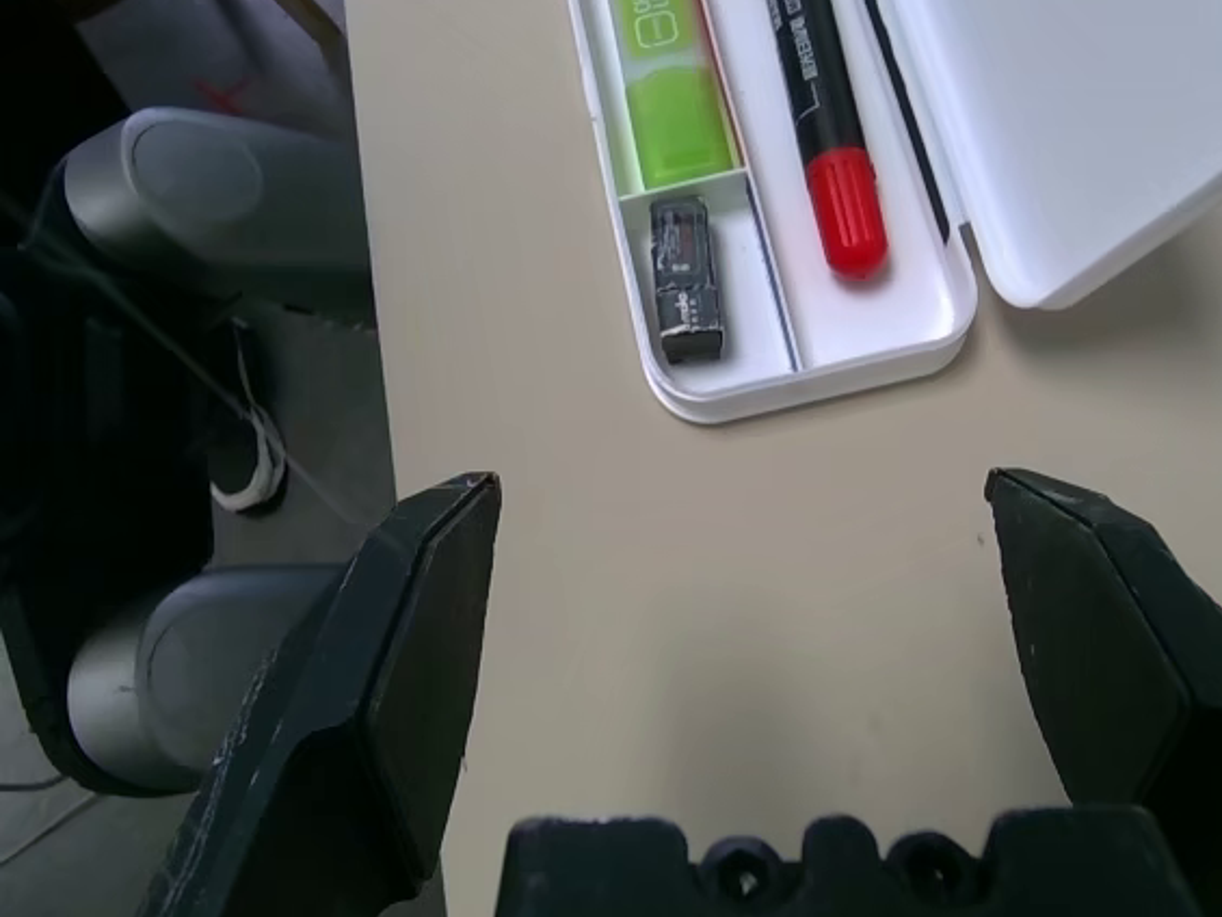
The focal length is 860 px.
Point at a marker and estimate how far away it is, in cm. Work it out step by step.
Location: (838, 167)
Edge pixels: (794, 111), (852, 97)
Size in pixels = √((852 - 794)² + (111 - 97)²) = 60 px
True size ≈ 1.6 cm
Distance = focal length · true size / size in pixels = 860 · 1.6 / 60 = 22.9 cm
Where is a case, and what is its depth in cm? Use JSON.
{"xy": [1088, 87], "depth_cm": 18.5}
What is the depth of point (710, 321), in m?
0.218
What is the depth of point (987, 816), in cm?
19.3
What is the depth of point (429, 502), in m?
0.105
